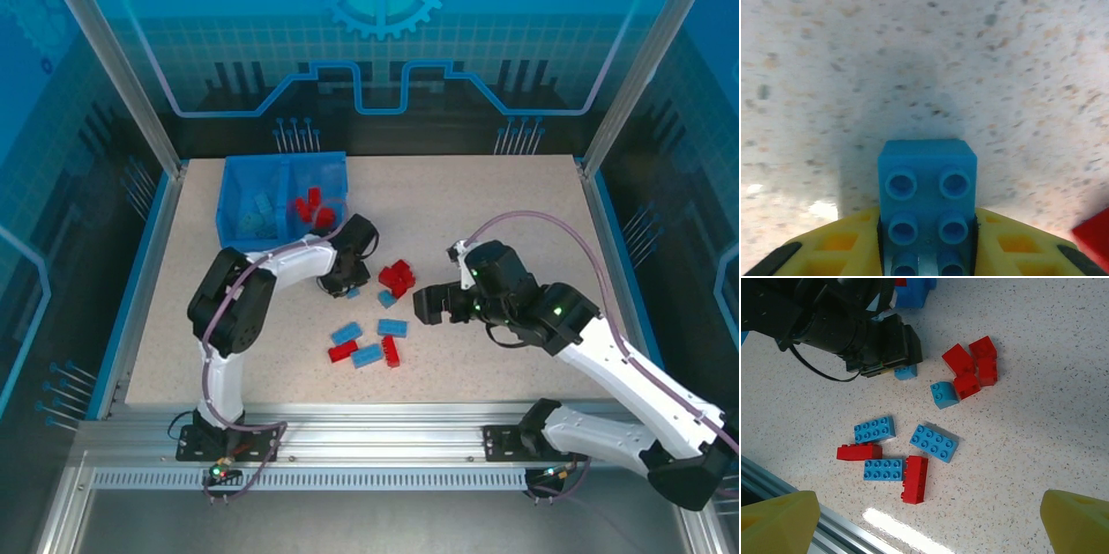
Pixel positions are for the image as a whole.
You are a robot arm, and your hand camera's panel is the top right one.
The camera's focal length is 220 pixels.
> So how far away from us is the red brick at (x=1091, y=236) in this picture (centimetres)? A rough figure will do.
It's 10 cm away.
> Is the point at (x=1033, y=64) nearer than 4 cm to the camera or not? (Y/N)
N.
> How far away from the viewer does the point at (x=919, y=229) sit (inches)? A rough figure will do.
3 in.
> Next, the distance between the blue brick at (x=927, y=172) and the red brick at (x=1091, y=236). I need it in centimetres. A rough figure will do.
9 cm
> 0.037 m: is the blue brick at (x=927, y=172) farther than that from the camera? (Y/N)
Y.
